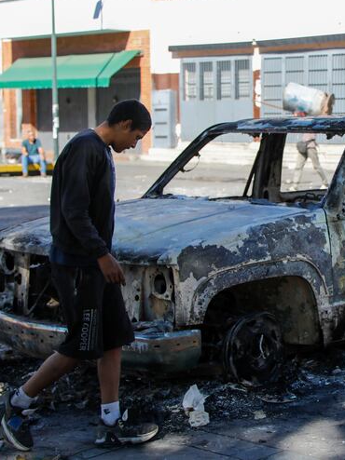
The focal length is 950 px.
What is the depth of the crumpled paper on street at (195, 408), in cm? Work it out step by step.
Endpoints: (191, 385), (198, 427)
Real size ≈ 22.7 cm
Size in pixels = √((198 − 191)² + (427 − 385)²) = 43 px
Distance from the camera = focal length × real size ÷ size in pixels = 950 × 22.7 ÷ 43 = 501.5 cm
